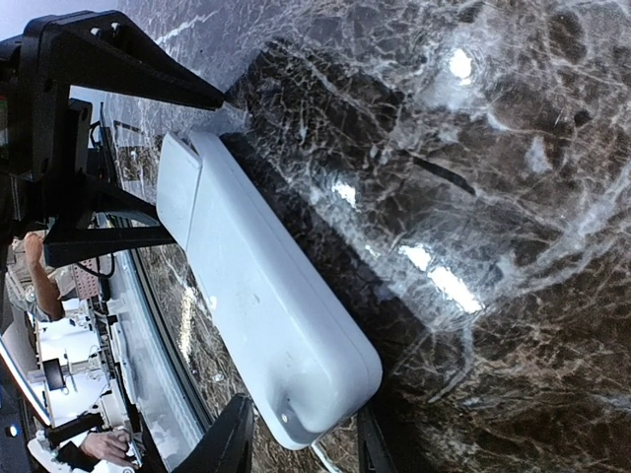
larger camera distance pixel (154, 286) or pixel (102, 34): pixel (154, 286)
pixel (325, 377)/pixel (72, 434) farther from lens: pixel (72, 434)
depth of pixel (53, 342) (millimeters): 2862
